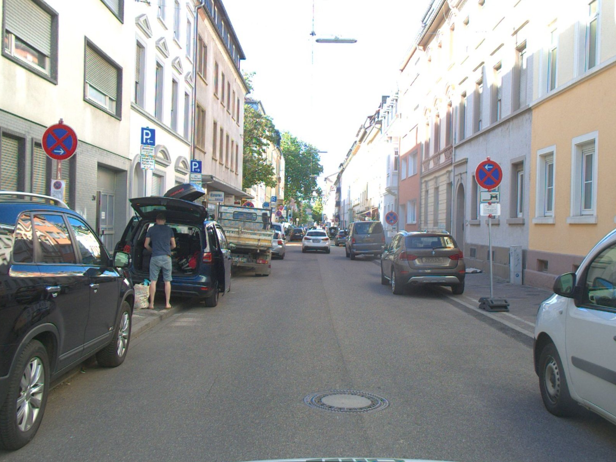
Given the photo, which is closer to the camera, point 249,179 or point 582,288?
point 582,288

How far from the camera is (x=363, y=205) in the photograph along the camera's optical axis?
7312 cm

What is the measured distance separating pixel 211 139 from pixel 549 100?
22279 millimetres

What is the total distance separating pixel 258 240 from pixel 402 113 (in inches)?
989

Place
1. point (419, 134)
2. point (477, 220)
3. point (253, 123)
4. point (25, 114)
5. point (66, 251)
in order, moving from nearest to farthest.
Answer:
point (66, 251), point (25, 114), point (477, 220), point (419, 134), point (253, 123)

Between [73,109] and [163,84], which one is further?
[163,84]

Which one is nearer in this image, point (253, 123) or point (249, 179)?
point (253, 123)

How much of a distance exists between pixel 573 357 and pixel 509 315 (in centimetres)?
652

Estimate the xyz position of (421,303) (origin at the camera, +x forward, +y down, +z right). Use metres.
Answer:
(13.65, 1.53, 2.50)

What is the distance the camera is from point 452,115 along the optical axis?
27.9 metres

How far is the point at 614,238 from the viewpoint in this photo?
475 cm

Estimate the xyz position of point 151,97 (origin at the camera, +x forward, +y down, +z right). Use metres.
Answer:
(22.07, -4.48, -5.54)

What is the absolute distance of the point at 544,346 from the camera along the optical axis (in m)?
5.88

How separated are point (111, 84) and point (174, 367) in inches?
512

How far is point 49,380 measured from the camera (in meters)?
4.67

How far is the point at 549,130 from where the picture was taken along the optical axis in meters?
16.3

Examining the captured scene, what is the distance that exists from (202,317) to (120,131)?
941 cm

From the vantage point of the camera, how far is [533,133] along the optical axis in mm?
17491

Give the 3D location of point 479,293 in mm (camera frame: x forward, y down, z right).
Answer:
(15530, 1485, 4324)

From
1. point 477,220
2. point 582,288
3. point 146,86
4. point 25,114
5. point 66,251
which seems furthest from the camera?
point 477,220

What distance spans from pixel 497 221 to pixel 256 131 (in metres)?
44.3

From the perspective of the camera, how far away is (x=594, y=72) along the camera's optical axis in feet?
44.5

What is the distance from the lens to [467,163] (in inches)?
972
